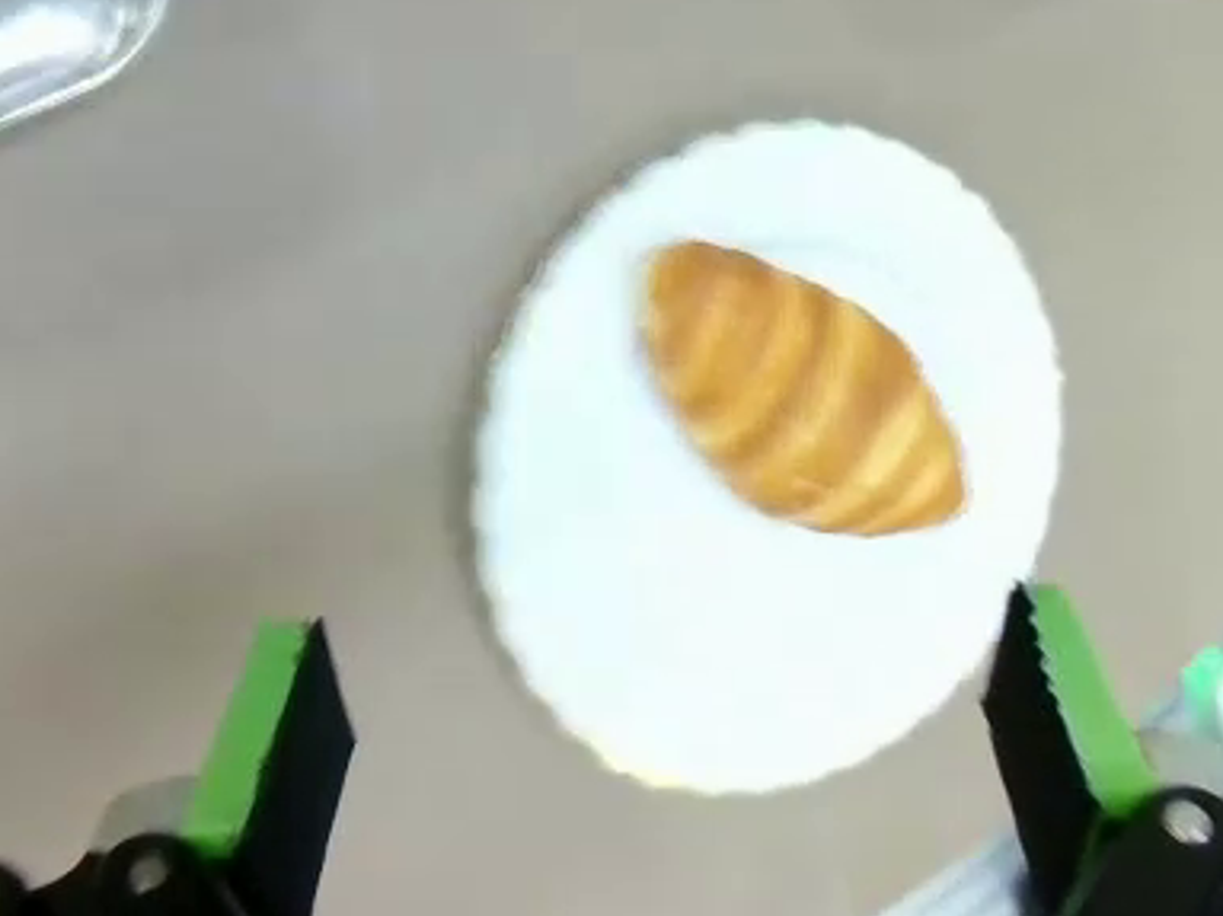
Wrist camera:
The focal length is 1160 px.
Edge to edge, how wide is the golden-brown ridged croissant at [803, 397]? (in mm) 67 millimeters
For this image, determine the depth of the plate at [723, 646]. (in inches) 14.5 inches
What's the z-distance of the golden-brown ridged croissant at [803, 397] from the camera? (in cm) 33.1 centimeters
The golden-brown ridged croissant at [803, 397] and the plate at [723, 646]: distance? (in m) 0.094 meters
